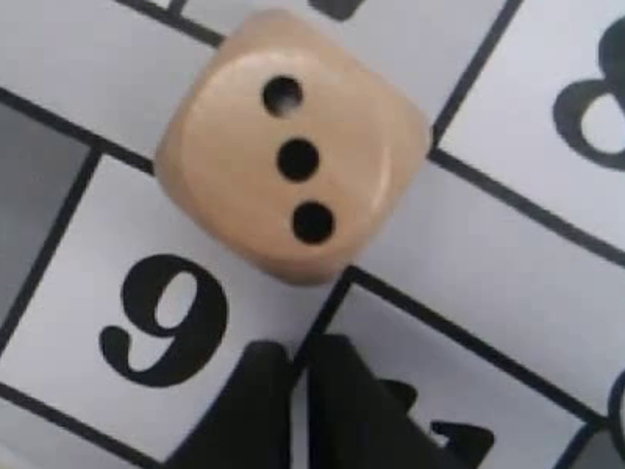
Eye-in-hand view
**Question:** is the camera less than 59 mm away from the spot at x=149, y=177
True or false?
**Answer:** false

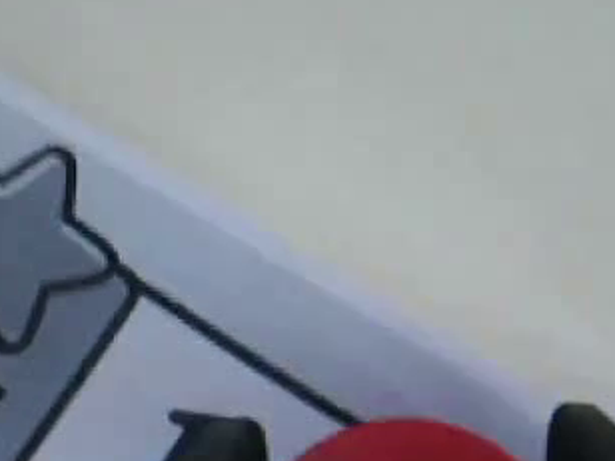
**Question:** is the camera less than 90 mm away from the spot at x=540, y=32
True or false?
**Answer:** false

